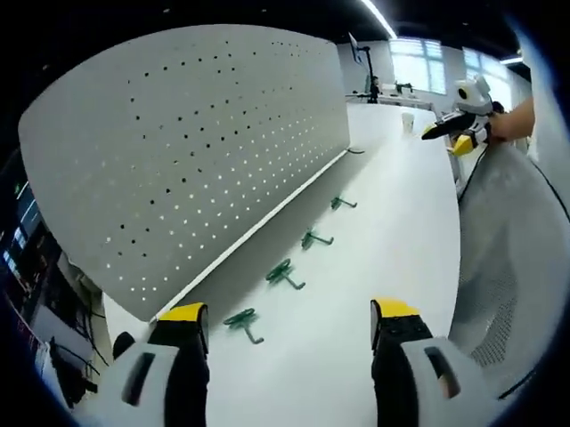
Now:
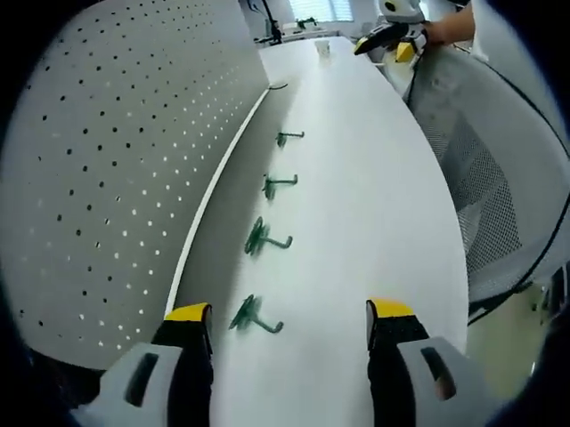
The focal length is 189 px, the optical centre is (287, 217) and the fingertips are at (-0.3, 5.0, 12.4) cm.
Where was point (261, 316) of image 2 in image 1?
[251, 328]
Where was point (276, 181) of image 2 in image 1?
[315, 236]
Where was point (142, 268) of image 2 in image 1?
[184, 250]
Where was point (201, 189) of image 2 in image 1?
[256, 217]
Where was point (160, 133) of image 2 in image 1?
[237, 150]
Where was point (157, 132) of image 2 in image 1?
[234, 147]
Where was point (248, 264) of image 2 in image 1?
[263, 288]
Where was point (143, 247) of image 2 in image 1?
[193, 237]
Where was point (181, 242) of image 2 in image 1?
[221, 249]
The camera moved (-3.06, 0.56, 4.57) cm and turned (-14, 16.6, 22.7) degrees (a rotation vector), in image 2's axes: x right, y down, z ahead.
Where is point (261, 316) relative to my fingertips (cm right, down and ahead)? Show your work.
Same point in image 1: (251, 328)
Lens distortion: too large to triangulate
Depth by eye ~ 17.2 cm
Right of the camera ~ -2.7 cm
Down from the camera ~ 10.1 cm
Offset = (right, down, depth) - fingertips = (-2.7, 10.1, 17.2) - (-0.3, 5.0, 12.4) = (-2.4, 5.1, 4.8) cm
If I closed now, would that point be between the fingertips? no
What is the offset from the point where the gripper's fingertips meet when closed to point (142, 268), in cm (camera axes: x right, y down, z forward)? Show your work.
Same point in image 1: (184, 250)
Lens distortion: too large to triangulate
Depth by eye ~ 16.0 cm
Right of the camera ~ -16.4 cm
Down from the camera ~ 5.8 cm
Offset = (right, down, depth) - fingertips = (-16.4, 5.8, 16.0) - (-0.3, 5.0, 12.4) = (-16.1, 0.8, 3.6) cm
If I closed now, would that point be between the fingertips? no
